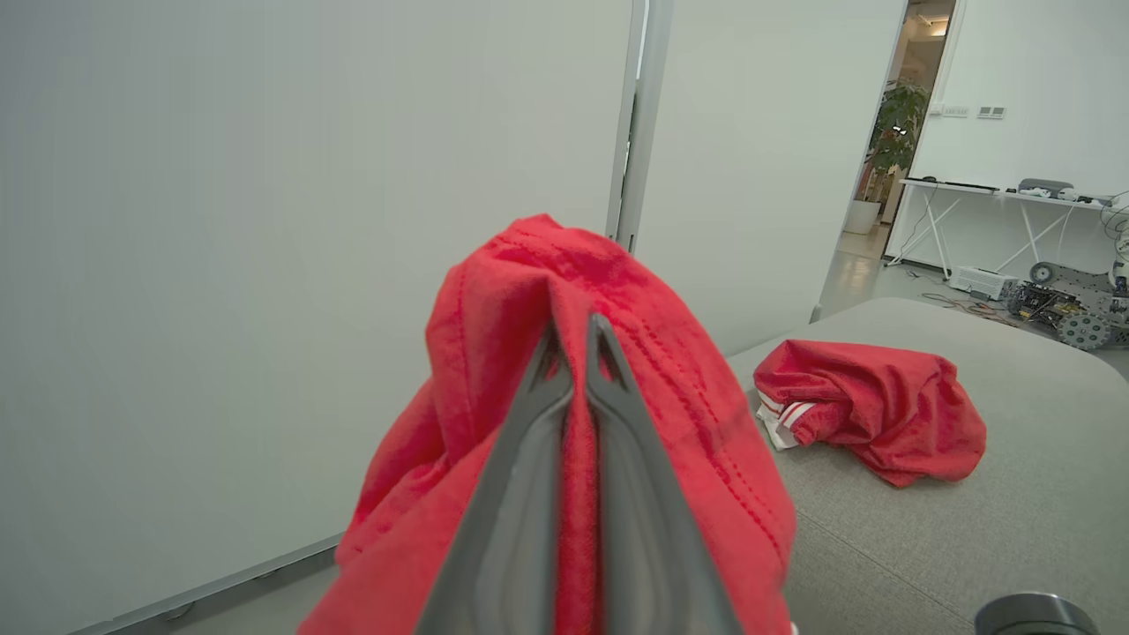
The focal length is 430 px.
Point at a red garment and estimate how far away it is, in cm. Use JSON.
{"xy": [876, 399], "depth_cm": 41.8}
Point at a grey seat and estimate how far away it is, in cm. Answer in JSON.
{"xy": [907, 554], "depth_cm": 36.2}
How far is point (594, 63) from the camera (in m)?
0.635
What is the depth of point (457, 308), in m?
0.105
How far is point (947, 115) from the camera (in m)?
3.300
